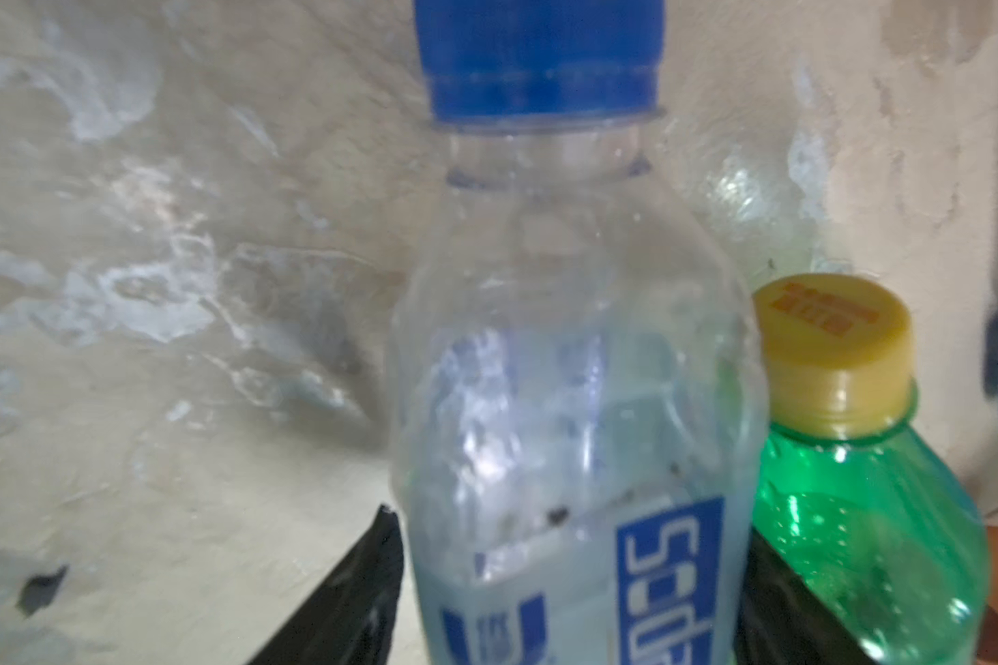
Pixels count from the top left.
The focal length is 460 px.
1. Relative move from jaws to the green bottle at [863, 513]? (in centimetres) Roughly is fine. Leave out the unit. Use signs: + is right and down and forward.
[6, -1, 0]
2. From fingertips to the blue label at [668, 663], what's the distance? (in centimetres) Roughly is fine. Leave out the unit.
3
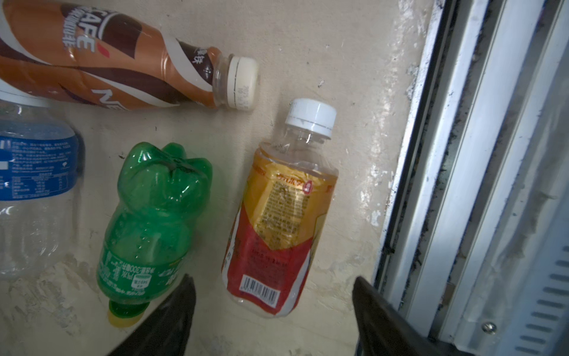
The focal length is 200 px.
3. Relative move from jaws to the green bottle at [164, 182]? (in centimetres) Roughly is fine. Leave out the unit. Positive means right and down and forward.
[-7, -3, 5]
